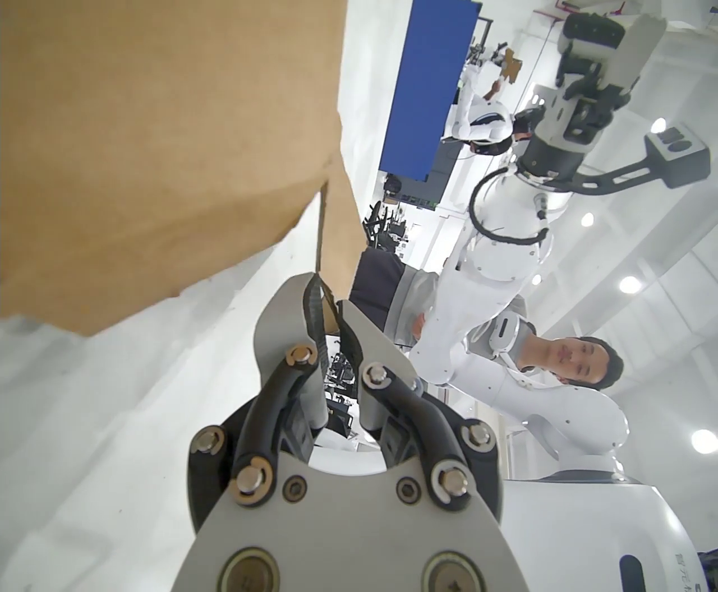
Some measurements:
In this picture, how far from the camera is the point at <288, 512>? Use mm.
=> 54 mm
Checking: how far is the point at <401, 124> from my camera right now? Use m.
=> 1.113 m
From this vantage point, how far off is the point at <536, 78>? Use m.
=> 5.071 m
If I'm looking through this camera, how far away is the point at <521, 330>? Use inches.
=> 37.4 in
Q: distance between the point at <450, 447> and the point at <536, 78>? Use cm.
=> 777.4 cm
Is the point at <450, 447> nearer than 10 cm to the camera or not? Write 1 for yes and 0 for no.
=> 1
